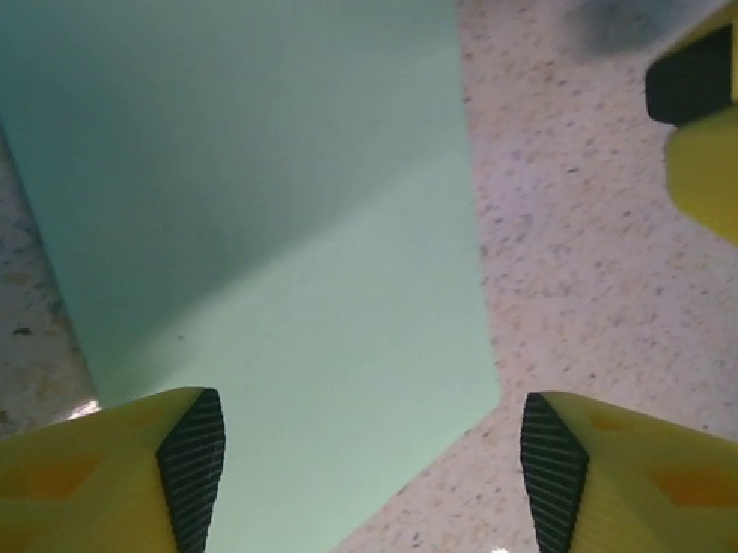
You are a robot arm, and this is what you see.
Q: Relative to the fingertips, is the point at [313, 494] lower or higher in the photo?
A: In the photo, the point at [313, 494] appears lower than the fingertips.
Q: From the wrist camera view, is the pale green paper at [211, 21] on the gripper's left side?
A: Yes
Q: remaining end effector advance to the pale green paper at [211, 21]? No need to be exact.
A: Something like 0.04 metres.
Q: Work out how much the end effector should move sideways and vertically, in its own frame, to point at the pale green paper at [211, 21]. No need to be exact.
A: Shift 0.03 metres to the left and 0.05 metres up.
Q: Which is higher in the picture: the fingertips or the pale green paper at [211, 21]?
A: The pale green paper at [211, 21] is higher in the picture.
